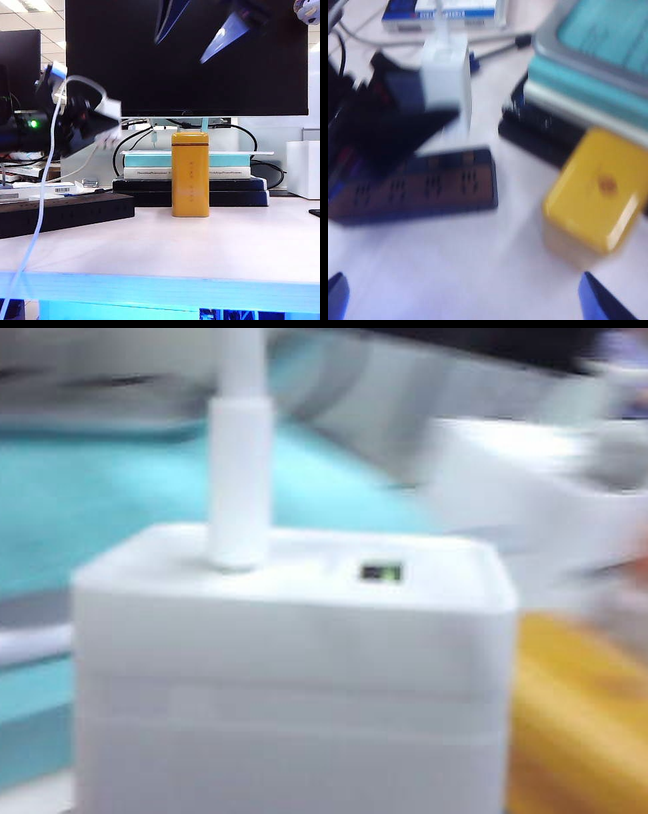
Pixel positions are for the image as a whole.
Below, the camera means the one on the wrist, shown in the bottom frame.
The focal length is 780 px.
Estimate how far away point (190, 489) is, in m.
0.318
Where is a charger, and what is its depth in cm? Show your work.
Location: (290, 723)
Edges: (76, 717), (506, 717)
Size in pixels = 506 - 76 = 430 px
Actual size ≈ 4.0 cm
Distance = focal length × actual size / size in pixels = 780 × 4.0 / 430 = 7.3 cm
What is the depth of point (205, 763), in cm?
7.2
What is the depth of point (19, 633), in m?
0.189
